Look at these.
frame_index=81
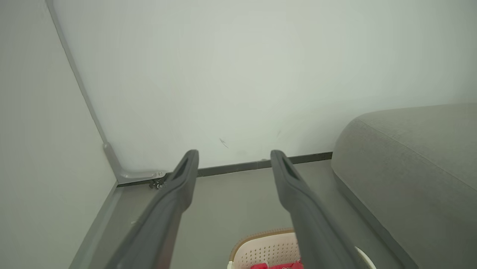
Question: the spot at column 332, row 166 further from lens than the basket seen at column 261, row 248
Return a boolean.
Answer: true

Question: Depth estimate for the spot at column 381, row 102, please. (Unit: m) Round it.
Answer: ~0.85 m

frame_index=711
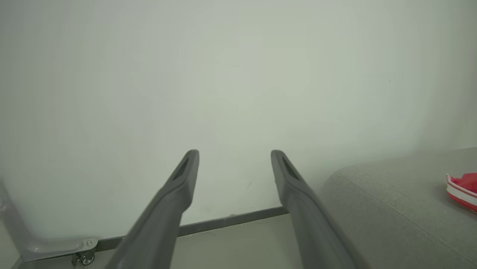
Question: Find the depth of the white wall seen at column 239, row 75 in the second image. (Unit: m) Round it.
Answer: ~0.57 m

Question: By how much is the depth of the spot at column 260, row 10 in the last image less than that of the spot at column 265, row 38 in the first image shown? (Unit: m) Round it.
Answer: 0.13 m

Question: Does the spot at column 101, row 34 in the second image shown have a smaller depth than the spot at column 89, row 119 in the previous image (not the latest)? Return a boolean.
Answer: true

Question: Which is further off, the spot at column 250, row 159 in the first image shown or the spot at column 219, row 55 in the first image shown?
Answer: the spot at column 250, row 159 in the first image shown

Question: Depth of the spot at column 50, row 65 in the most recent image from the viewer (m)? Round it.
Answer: ~0.43 m

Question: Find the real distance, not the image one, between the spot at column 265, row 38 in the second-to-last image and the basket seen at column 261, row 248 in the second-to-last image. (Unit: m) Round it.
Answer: ~0.66 m

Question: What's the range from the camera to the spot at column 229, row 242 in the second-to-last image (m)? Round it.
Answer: ~0.60 m

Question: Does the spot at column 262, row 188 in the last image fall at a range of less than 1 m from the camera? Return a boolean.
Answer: true

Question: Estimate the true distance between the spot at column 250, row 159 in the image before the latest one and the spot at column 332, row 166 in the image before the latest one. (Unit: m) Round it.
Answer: ~0.36 m

